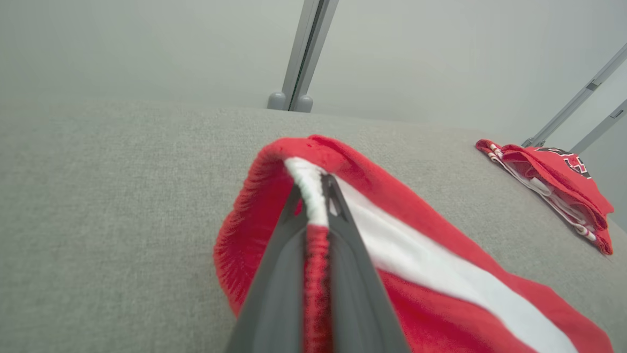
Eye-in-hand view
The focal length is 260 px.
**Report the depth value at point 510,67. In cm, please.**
74.2

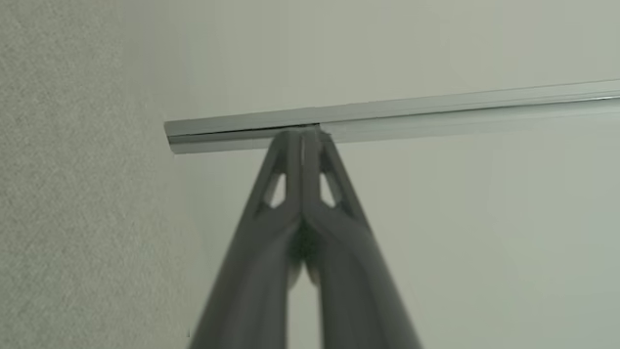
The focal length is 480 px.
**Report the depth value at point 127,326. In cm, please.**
32.7

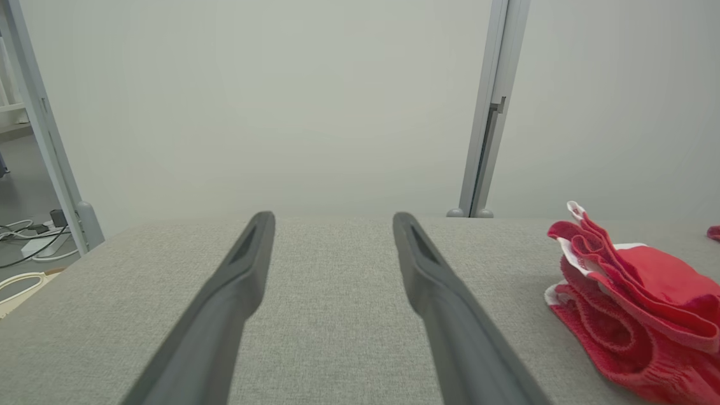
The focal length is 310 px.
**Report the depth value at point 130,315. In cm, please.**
28.0

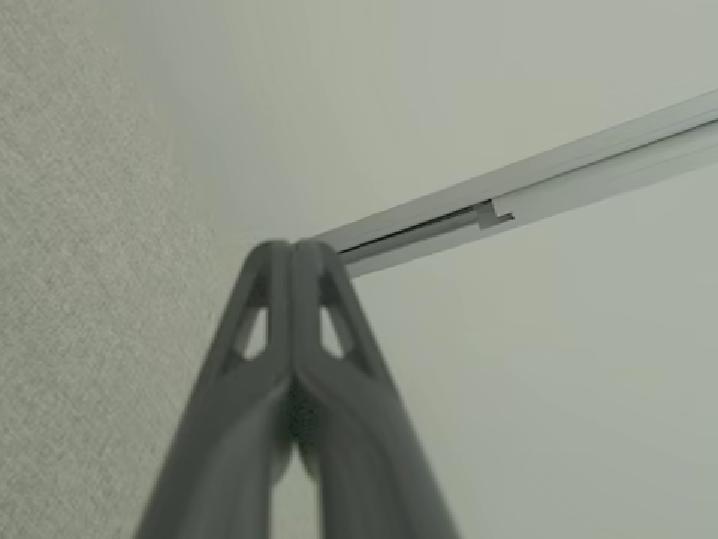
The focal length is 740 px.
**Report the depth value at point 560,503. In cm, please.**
96.1

